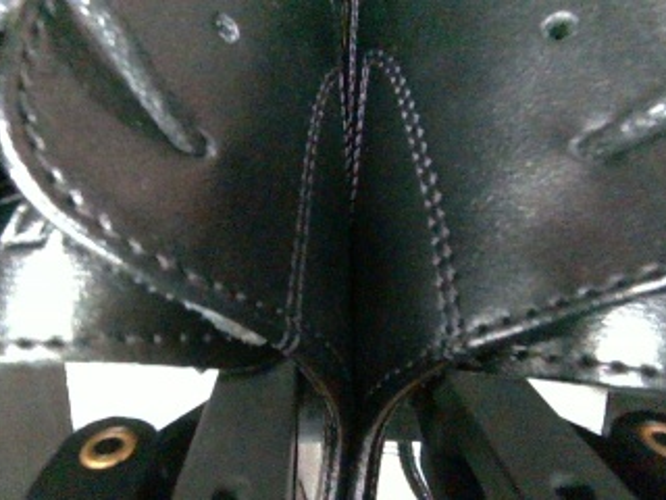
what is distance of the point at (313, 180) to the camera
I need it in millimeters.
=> Depth: 82 mm.
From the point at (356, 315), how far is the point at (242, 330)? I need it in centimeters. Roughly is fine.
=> 2 cm
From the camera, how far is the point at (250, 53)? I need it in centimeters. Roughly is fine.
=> The point at (250, 53) sits about 8 cm away.
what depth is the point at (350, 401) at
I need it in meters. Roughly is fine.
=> I'd estimate 0.08 m.
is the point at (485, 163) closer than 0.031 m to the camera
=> No
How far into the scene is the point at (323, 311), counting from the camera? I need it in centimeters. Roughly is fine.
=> I'd say 8 cm.
